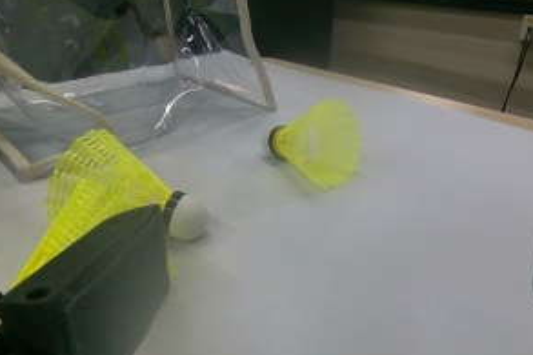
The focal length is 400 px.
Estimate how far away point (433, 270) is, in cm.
21.9
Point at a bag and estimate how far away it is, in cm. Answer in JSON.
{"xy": [93, 33], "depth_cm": 30.7}
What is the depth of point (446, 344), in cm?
17.7
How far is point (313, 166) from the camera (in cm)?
31.3
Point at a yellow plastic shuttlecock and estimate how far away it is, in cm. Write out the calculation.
Pixel: (317, 142)
Edge pixels: (302, 117), (340, 183)
Span in the image = √((340 − 302)² + (183 − 117)²) = 76 px
True span ≈ 5.8 cm
Distance from the camera = focal length × true span / span in the image = 400 × 5.8 / 76 = 30.5 cm
